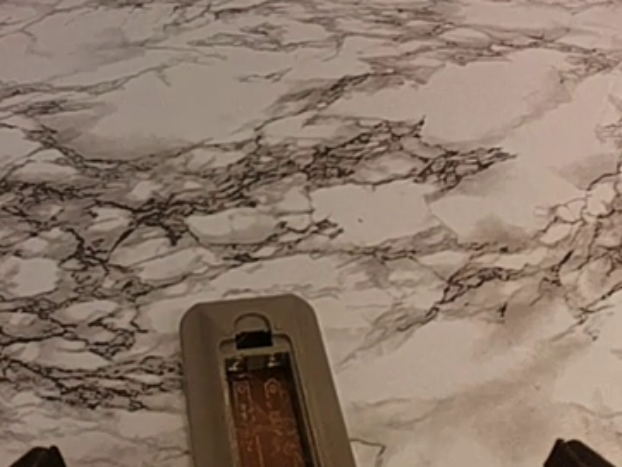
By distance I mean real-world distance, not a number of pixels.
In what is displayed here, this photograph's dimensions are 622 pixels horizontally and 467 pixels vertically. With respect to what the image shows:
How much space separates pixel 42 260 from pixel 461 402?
179 millimetres

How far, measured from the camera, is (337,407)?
184mm

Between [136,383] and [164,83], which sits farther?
[164,83]

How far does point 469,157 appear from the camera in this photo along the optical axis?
12.21 inches

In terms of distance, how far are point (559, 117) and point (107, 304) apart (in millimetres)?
293

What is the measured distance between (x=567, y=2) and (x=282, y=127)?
37.4 cm

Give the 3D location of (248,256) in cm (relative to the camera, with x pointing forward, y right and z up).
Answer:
(24.6, -2.7, -1.0)

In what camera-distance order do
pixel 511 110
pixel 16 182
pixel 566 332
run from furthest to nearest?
pixel 511 110, pixel 16 182, pixel 566 332

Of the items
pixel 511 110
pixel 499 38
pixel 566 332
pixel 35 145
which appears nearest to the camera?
pixel 566 332

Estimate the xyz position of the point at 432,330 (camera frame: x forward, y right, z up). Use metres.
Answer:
(0.228, 0.048, -0.039)

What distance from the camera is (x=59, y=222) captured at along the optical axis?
24.8cm

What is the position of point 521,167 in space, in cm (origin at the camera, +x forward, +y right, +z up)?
(30.9, 11.7, 3.6)

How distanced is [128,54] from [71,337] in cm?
21.7

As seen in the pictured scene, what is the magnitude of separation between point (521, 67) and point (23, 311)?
35.5 centimetres

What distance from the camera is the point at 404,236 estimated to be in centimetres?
26.3

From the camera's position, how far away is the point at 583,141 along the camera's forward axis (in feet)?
1.093

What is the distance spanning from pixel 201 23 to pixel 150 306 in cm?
24.8

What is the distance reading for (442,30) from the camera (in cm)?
41.9

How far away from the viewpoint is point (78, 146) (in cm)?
28.5

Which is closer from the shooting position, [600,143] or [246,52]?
[600,143]

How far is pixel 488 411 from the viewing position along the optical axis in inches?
8.01

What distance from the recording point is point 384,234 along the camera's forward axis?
10.34 inches

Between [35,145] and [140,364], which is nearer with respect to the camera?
[140,364]
